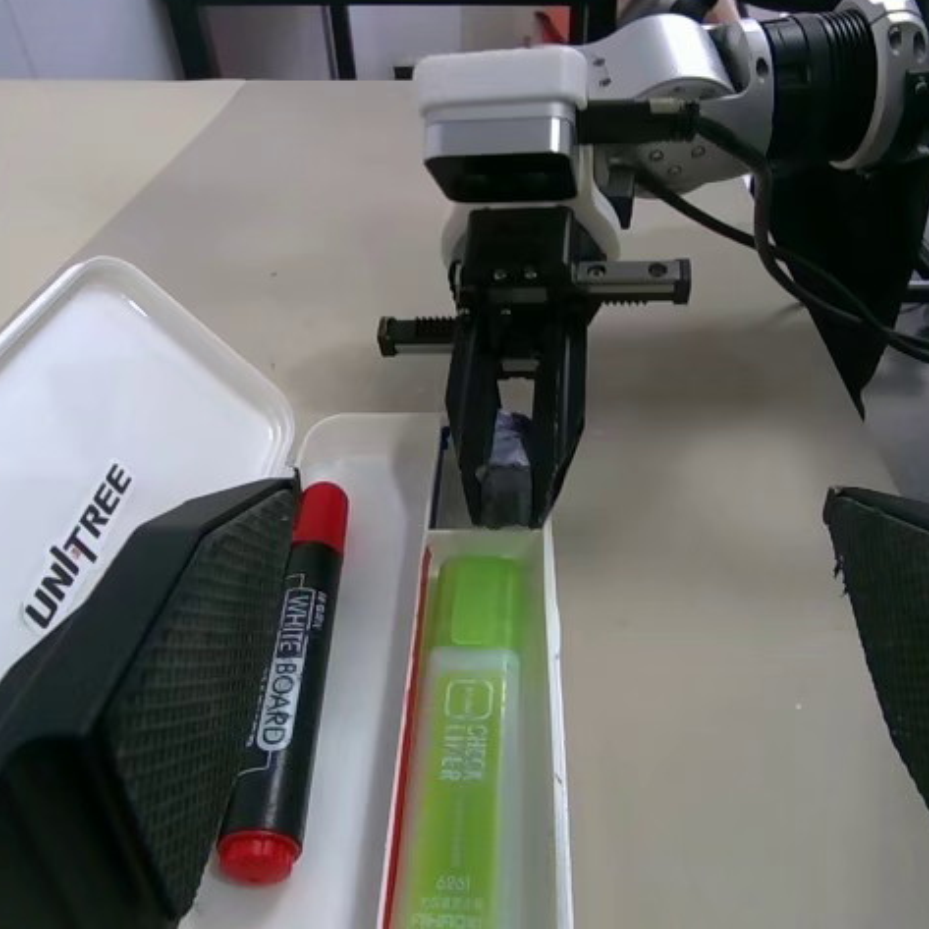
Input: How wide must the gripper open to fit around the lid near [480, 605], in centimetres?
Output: That'd be about 2.4 cm.
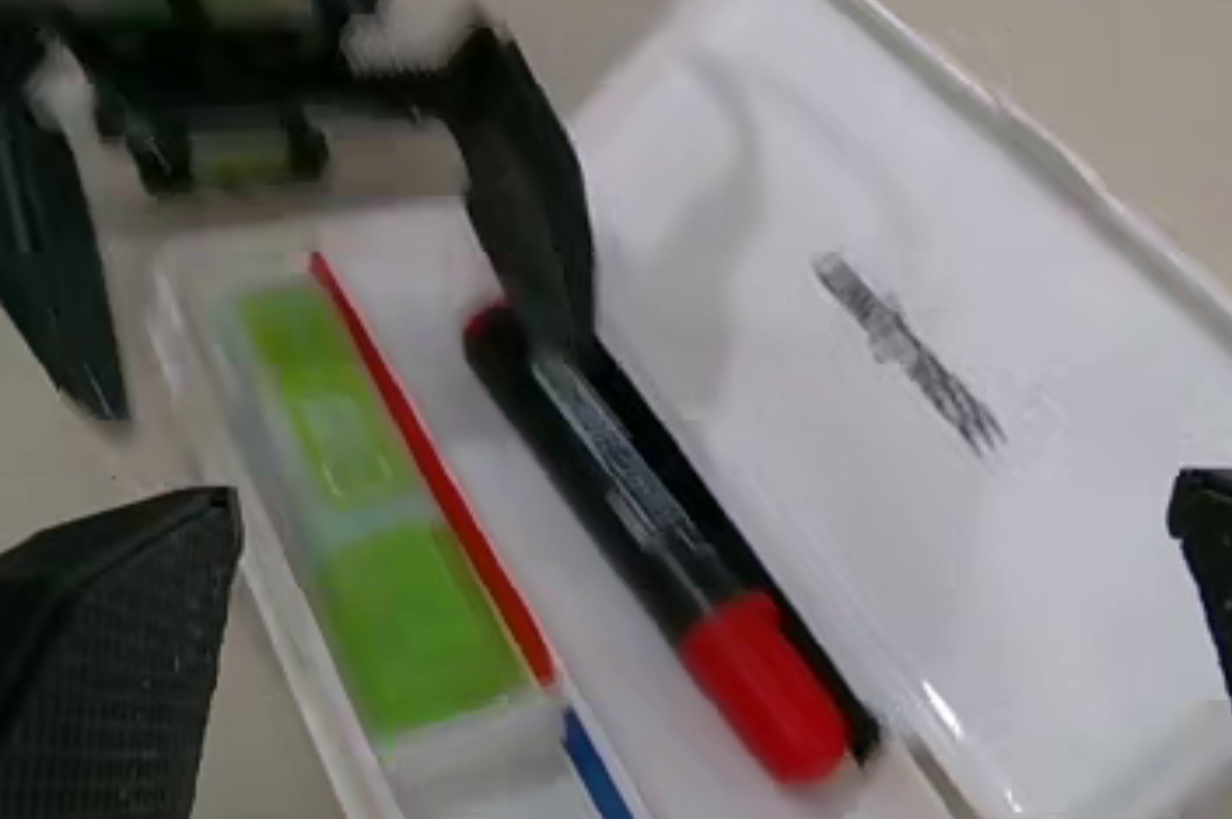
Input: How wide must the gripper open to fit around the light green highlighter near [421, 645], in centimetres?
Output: That'd be about 2.8 cm.
